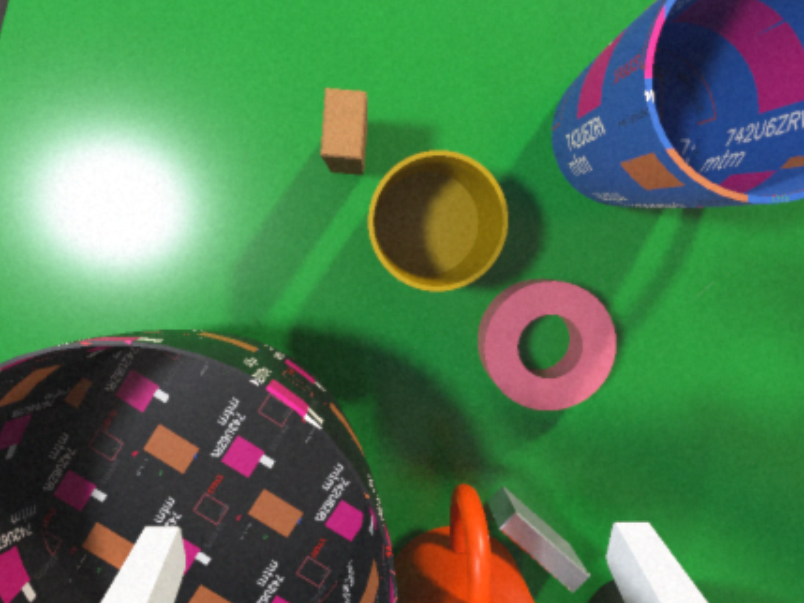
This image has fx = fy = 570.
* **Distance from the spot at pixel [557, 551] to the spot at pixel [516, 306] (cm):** 12.1
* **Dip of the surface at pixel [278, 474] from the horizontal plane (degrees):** 0
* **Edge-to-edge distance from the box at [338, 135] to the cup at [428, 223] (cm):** 1.1
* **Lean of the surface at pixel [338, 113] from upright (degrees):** 90
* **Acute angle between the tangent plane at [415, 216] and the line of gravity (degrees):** 90
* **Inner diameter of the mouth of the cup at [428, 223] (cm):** 5.5
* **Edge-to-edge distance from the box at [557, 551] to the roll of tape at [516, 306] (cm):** 4.9
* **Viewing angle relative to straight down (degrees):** 7
